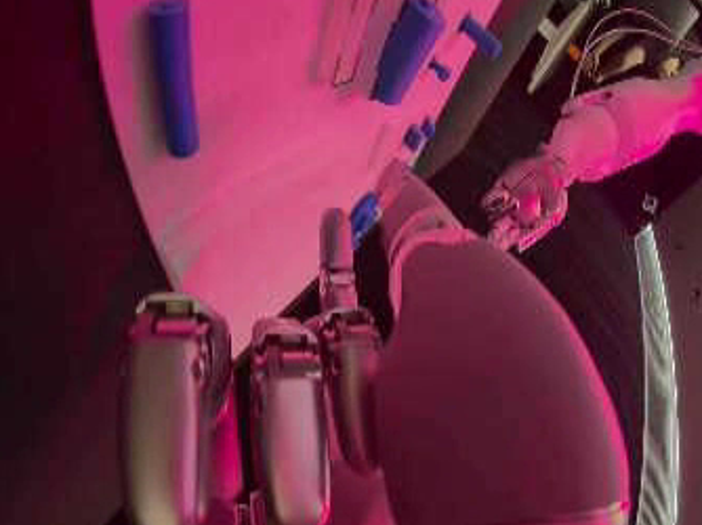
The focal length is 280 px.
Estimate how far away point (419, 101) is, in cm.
29.3
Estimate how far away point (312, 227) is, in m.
0.284
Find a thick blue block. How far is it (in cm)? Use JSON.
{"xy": [417, 28], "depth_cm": 13.8}
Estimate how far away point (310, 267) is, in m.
0.360
